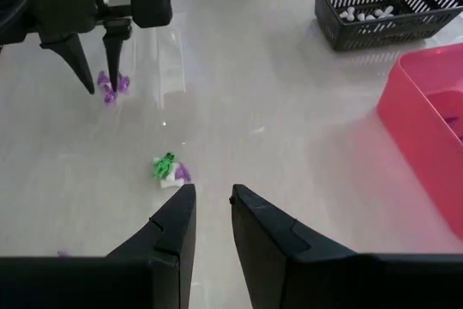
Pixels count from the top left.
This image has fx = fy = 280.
Question: How much reach is still needed along the approach axis to get level with the black slotted bin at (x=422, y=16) in centimetres?
Answer: Approximately 26.5 centimetres.

Question: My fingers vs the black slotted bin: how far apart, left to right in centimetres?
Answer: Should be 25.9 centimetres to the right.

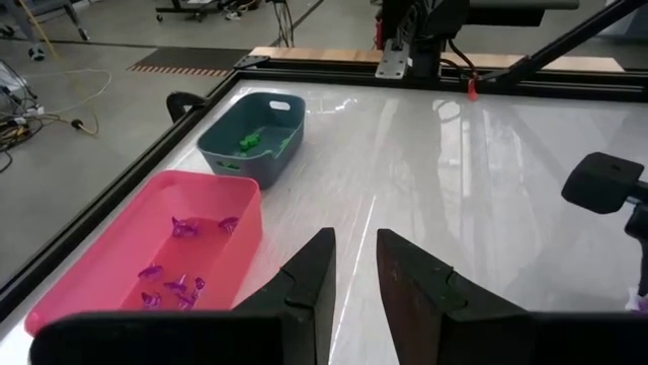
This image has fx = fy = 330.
Question: How much reach is still needed along the approach axis to get level with the thin purple trinket at (x=185, y=229) in centimetres?
Answer: Approximately 23.7 centimetres.

Question: My fingers vs the thin purple trinket at (x=185, y=229): how far apart, left to right in centimetres?
Answer: Should be 17.2 centimetres to the left.

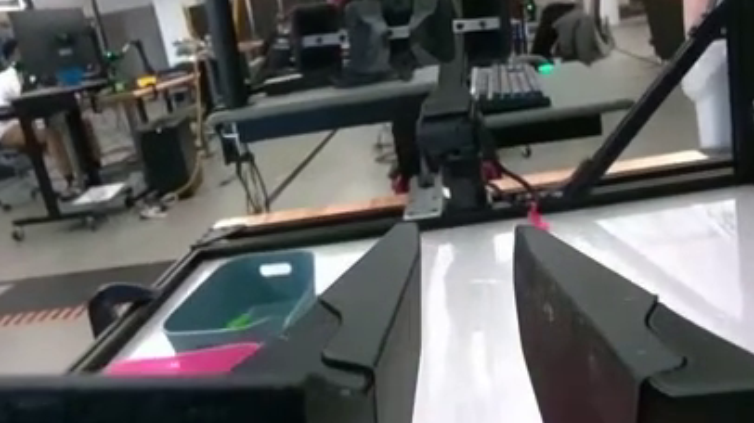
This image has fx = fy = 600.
Question: How much reach is still needed along the approach axis to get level with the pink bin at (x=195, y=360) in centimetres?
Answer: Approximately 25.7 centimetres.

Question: My fingers vs the pink bin: how far apart, left to right in centimetres?
Answer: Should be 16.9 centimetres to the left.

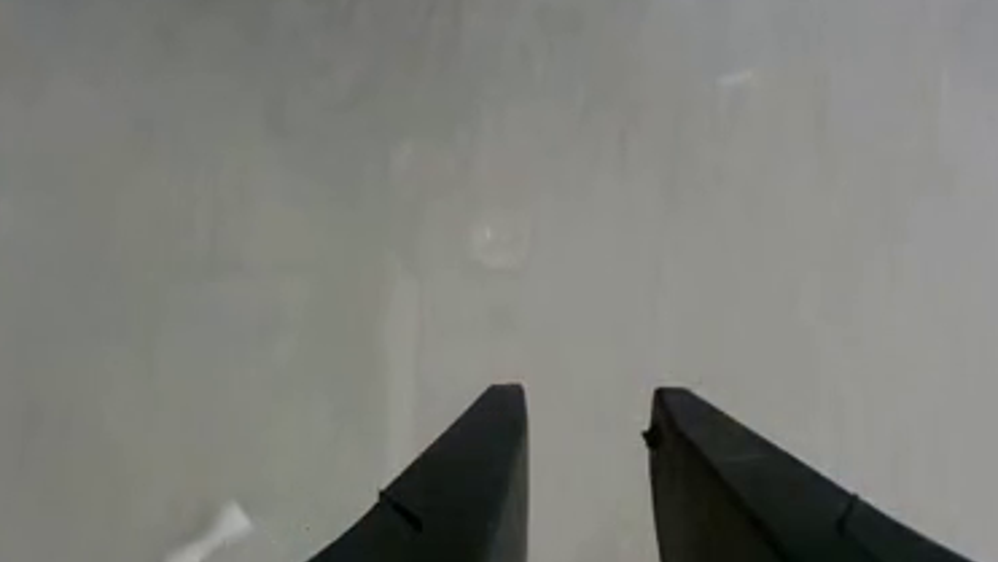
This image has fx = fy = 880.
Question: How much reach is still needed along the approach axis to get level with the small white bone at (x=227, y=531) in centimetres?
Answer: Approximately 10.8 centimetres.

Question: My fingers vs the small white bone at (x=227, y=531): how far apart, left to right in centimetres?
Answer: Should be 9.3 centimetres to the left.

